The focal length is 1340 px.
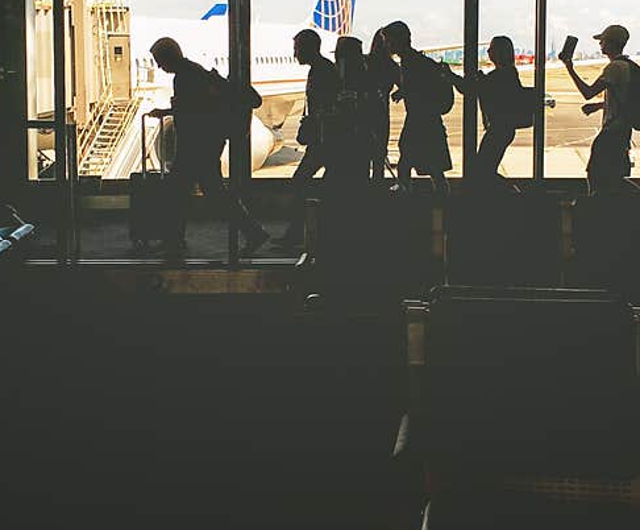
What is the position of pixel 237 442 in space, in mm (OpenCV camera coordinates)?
(-303, 654, 4952)

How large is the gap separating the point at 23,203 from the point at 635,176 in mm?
4175

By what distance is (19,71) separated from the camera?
28.5 feet

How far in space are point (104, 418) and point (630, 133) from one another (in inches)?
197

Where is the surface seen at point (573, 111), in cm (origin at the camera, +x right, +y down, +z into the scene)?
(166, -101, 872)

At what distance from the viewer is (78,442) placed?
4.97 m

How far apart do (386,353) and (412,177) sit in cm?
318

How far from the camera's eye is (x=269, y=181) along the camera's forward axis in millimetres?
9252

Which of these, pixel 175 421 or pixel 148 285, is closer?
pixel 175 421

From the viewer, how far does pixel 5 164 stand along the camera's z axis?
8421mm

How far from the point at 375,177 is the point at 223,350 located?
2.62 m

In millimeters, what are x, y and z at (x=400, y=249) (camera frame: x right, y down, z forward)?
(329, -62, 5422)

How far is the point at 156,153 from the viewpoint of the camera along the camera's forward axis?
28.8 ft

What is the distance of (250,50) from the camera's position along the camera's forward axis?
844 centimetres

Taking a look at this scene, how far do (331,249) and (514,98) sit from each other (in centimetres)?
368

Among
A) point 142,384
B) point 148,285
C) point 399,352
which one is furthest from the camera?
point 148,285

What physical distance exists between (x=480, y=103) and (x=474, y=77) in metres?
0.18

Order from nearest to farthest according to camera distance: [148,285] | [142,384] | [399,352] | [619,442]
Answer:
[619,442] → [399,352] → [142,384] → [148,285]

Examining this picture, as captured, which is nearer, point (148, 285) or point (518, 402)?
point (518, 402)

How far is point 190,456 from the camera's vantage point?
4773 mm

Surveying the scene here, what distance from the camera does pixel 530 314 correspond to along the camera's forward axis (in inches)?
123

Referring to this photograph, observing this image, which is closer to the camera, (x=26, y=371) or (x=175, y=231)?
(x=26, y=371)

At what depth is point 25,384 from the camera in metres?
5.95
